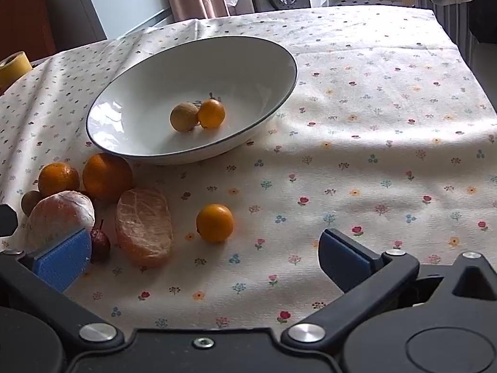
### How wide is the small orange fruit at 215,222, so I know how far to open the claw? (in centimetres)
2.5

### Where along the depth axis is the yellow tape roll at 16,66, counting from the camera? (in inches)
24.5

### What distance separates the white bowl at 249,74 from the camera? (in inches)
14.5

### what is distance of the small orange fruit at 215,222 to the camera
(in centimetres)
22.4

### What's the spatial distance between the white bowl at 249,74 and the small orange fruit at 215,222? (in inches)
7.6

